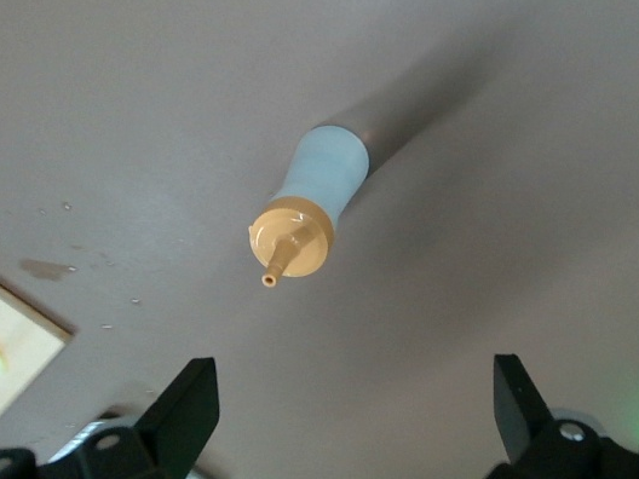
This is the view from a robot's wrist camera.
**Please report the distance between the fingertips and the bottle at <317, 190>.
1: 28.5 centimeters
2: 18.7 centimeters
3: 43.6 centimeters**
2

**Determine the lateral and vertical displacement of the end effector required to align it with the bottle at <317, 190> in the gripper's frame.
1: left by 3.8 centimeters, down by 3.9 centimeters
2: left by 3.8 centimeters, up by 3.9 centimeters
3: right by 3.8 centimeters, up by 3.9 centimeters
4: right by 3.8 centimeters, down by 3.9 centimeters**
2

